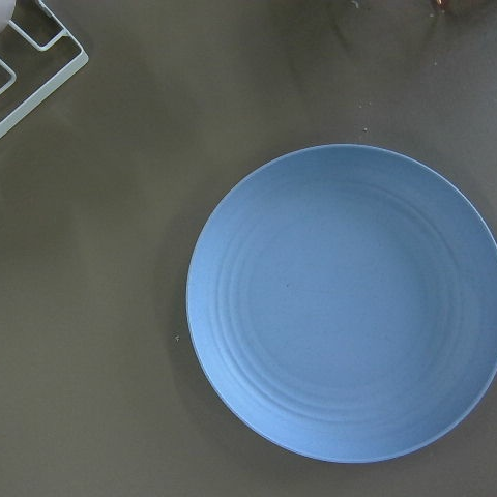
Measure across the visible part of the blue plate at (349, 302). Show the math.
Physical size ≈ 22.7 cm
Edge pixels: (348, 145), (348, 462)
Size in the image = 462 − 145 = 317 px
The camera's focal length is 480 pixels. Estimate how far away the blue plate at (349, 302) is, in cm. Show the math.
Depth = focal length × physical size ÷ size in the image = 480 × 22.7 ÷ 317 = 34.4 cm
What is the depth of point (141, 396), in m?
0.375
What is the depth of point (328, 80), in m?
0.390
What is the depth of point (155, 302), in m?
0.383
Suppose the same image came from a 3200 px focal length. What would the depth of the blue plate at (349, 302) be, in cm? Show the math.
Depth = focal length × physical size ÷ size in the image = 3200 × 22.7 ÷ 317 = 229.1 cm
